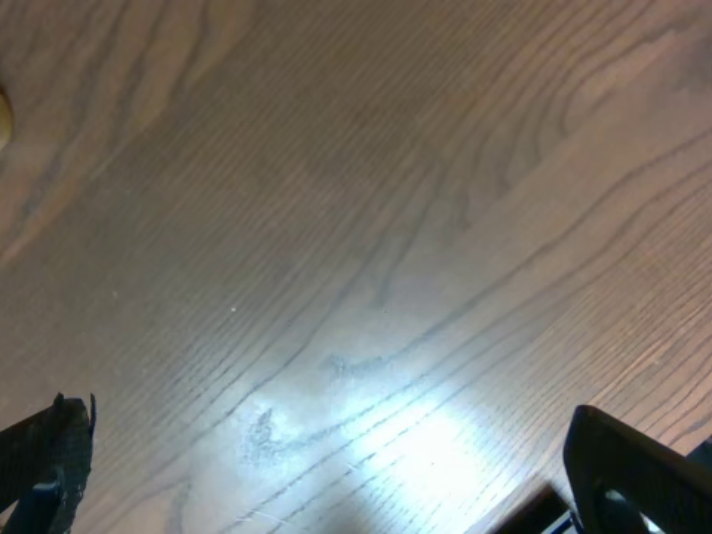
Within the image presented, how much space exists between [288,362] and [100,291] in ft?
0.412

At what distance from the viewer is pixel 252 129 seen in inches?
11.06

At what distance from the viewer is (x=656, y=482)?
2.82 inches

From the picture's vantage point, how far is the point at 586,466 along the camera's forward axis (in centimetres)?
8.9

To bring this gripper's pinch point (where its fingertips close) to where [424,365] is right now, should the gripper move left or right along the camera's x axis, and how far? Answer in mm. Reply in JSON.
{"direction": "right", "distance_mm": 53}

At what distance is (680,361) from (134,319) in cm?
39.3

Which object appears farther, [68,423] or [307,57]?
[307,57]

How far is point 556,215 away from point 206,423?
0.893 feet

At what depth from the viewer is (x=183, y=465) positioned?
0.318 metres

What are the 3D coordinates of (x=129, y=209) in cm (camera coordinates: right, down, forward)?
(-13.4, -3.4, 27.7)

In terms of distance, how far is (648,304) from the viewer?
0.360 m

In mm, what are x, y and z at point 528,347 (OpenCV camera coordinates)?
(122, 57, 348)

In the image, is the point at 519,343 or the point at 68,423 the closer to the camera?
the point at 68,423

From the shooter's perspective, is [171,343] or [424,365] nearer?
[171,343]

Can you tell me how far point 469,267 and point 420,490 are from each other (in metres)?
0.169

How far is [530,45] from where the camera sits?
0.302m

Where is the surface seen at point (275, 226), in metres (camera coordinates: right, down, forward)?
(-0.050, -0.025, 0.296)

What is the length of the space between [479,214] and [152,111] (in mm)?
211

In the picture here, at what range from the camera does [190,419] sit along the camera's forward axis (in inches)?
12.29

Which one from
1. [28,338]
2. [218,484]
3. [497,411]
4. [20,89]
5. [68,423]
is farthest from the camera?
[497,411]

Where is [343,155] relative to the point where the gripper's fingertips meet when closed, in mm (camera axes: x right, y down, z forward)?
(-2, -103, 200)

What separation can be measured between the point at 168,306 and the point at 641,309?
0.330 meters

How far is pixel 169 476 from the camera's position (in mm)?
318

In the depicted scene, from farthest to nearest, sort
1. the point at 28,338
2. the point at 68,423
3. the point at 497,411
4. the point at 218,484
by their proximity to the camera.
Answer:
1. the point at 497,411
2. the point at 218,484
3. the point at 28,338
4. the point at 68,423

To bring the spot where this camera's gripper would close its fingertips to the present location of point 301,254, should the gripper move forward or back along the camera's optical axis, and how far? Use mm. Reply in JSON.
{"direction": "forward", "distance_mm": 208}

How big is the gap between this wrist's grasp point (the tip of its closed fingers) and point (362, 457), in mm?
268

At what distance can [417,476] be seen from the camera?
35.4 cm
